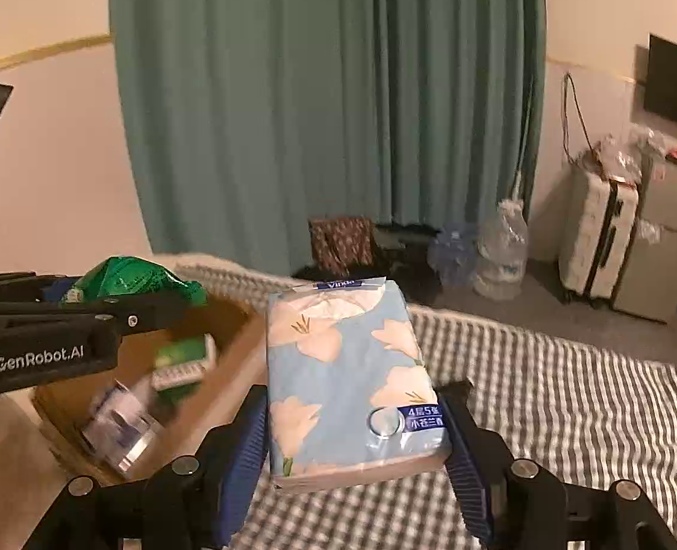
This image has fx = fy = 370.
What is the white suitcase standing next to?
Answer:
It is standing next to a grey cabinet or small fridge on the right.
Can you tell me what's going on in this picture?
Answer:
A black gripper holds a blue, flower-patterned pack of tissues above a checked bed, with an open box to the left and green curtains, water bottles and a white suitcase in the background.
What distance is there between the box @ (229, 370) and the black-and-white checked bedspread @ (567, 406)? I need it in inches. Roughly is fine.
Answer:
18
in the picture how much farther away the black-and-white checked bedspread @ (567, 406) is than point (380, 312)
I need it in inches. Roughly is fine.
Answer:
12
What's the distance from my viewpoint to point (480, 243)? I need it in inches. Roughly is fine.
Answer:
63
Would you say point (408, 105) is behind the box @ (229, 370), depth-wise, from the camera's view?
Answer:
yes
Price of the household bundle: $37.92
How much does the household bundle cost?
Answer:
$37.92
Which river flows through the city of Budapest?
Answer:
The Danube flows through Budapest.
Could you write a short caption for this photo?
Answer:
A gripper lifts a floral tissue pack over a checked bed.
